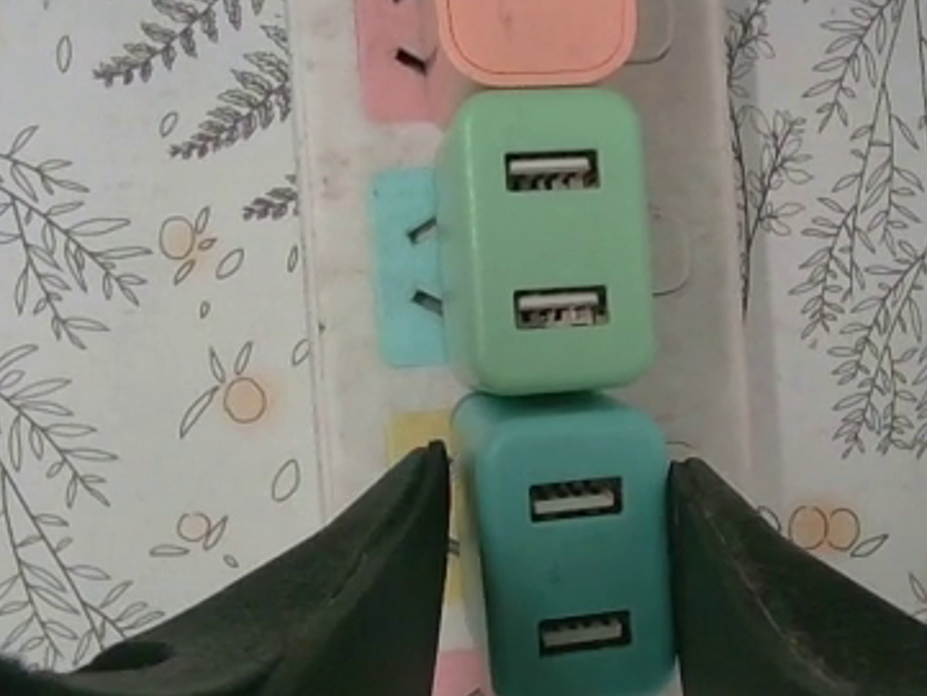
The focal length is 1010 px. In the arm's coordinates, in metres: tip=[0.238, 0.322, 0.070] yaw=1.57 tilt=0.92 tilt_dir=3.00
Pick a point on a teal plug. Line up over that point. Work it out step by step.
Teal plug: pixel (558, 571)
Going straight down, the gripper lands at: (555, 477)
Offset right in the image ~ -0.002 m
Offset up in the image ~ -0.011 m
Image right, in the arm's axes = (cos(yaw), sin(yaw)) = (cos(1.57), sin(1.57)) = (0.001, 1.000)
Image up, in the arm's axes = (-sin(yaw), cos(yaw)) = (-1.000, 0.001)
Move = offset right * image right + offset up * image up = -0.002 * (0.001, 1.000) + (-0.011) * (-1.000, 0.001) = (0.011, -0.002) m
Goal = tip + move = (0.238, 0.322) + (0.011, -0.002) = (0.249, 0.320) m
Length of the move = sqrt(0.011**2 + (-0.002)**2) = 0.011 m
Lined up before the move (within 0.02 m)? 0.011 < 0.02, so yes
